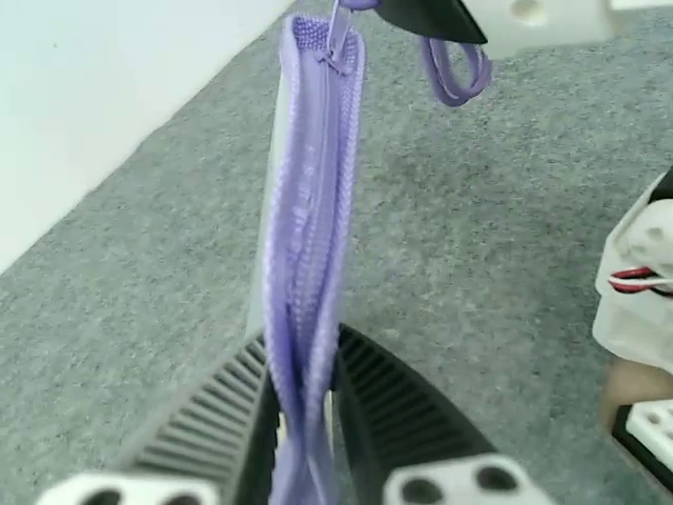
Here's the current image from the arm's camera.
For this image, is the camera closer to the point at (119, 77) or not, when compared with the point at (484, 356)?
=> No.
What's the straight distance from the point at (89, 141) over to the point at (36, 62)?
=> Just about 3 inches.
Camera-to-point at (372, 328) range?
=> About 12 inches.
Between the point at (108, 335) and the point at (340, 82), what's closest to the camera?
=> The point at (340, 82) is closest.
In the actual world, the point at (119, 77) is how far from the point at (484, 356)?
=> Close to 18 inches.
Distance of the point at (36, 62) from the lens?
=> Looks like 18 inches.
